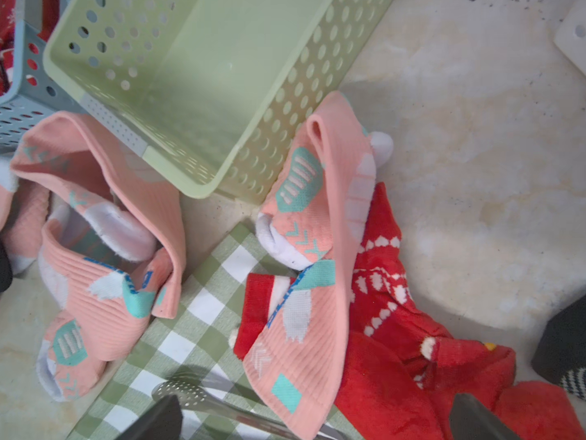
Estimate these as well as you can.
How far must you still advance to be level with the long pink sock at (304, 322) (centimeters)?
9.2cm.
Advance the TCP 20cm along its approach direction: would it remain short of the checked cloth at (194, 305)? True or false?
False.
How far laterally do the gripper fingers have to travel to be aligned with the checked cloth at (194, 305) (centimeters)?
11.1cm left.
My fingers vs the long pink sock at (304, 322): how far apart, left to right (centimeters)?
1.1cm left.
What is the distance that the fingertips are from the red sock at (398, 399) (centimeters)?
9.9cm.
